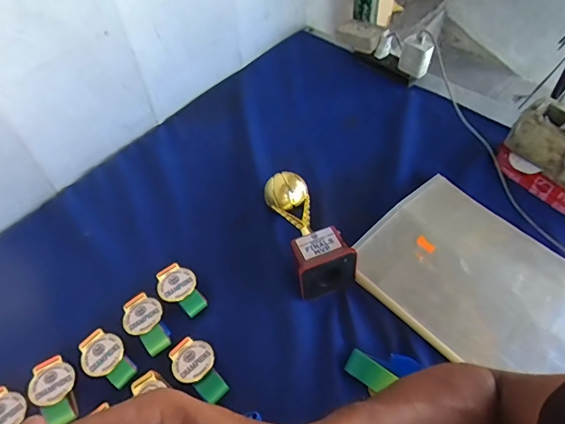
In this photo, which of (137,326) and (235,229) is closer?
(137,326)

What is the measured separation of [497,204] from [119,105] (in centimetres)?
57.7

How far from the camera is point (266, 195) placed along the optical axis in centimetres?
61.2

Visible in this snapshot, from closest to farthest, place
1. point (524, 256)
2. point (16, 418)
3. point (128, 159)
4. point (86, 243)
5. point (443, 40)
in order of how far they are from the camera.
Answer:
point (16, 418) < point (524, 256) < point (86, 243) < point (128, 159) < point (443, 40)

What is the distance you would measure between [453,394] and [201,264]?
14.24 inches

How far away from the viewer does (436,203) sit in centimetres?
59.1

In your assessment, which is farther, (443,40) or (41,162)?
(443,40)

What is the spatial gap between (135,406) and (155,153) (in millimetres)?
570

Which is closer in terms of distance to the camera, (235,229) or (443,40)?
(235,229)

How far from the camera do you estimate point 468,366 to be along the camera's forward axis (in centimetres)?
35.3

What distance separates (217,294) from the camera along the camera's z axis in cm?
55.6

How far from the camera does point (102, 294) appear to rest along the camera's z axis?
56.0 cm

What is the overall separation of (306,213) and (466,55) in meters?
1.500

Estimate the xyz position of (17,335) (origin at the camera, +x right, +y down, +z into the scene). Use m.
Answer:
(-0.322, 0.150, 0.529)

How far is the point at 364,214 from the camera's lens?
0.671 metres

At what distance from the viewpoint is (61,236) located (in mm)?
623

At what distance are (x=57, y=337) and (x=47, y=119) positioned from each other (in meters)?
0.296

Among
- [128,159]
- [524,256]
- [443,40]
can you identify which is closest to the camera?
[524,256]

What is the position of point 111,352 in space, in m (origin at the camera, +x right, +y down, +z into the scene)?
(-0.199, 0.164, 0.508)

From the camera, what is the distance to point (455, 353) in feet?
1.594

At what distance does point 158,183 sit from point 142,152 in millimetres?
84

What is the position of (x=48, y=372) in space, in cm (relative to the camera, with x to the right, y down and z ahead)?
(-26.7, 18.3, 49.9)

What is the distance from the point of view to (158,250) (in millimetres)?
604
